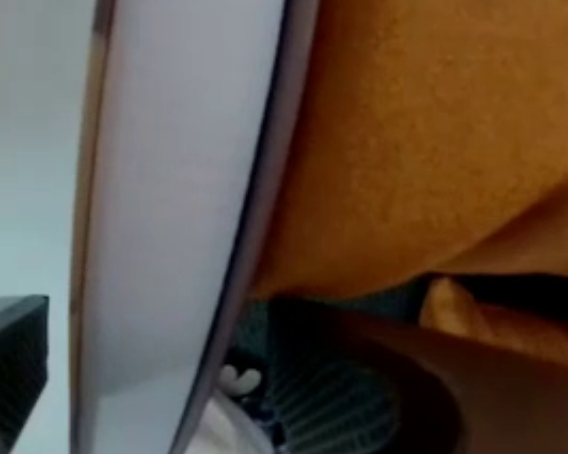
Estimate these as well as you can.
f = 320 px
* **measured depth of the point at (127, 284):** 6 centimeters
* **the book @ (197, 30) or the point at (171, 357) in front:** The book @ (197, 30)
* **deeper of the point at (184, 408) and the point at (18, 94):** The point at (18, 94)
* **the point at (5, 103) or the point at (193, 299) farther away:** The point at (5, 103)
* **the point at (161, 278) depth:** 6 centimeters
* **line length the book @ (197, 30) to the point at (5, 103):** 15 centimeters
